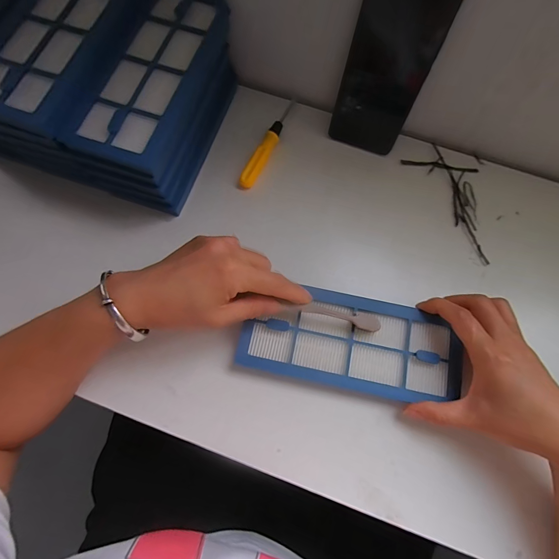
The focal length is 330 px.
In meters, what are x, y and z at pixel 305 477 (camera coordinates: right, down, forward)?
(0.024, 0.178, 0.293)

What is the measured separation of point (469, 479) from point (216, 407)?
0.789 ft

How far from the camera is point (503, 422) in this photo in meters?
0.253

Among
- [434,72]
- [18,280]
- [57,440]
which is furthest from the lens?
[57,440]

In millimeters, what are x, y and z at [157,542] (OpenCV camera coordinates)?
(-100, 214, 265)

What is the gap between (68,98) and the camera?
10.94 inches

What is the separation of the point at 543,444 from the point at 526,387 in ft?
0.129

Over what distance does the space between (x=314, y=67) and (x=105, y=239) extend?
54.9 centimetres

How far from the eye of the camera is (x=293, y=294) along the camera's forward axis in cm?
28.3

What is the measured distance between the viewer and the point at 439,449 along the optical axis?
11.93 inches

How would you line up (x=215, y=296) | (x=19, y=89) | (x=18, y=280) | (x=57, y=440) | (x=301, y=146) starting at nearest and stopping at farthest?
(x=215, y=296) → (x=19, y=89) → (x=301, y=146) → (x=18, y=280) → (x=57, y=440)

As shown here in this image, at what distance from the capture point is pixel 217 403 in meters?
0.312

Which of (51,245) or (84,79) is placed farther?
(51,245)

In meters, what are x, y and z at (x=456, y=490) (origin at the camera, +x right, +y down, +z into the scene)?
(0.160, 0.191, 0.294)

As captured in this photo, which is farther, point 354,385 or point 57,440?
point 57,440

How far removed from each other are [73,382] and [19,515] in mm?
717

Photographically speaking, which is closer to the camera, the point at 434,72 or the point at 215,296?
the point at 215,296

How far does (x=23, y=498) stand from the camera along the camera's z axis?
2.371 ft

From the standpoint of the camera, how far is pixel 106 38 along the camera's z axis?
0.298 metres

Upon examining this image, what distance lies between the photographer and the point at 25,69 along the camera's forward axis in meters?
0.280

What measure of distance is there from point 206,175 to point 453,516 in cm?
41.9

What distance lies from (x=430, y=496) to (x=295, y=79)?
465 millimetres

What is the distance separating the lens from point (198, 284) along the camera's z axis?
0.244m
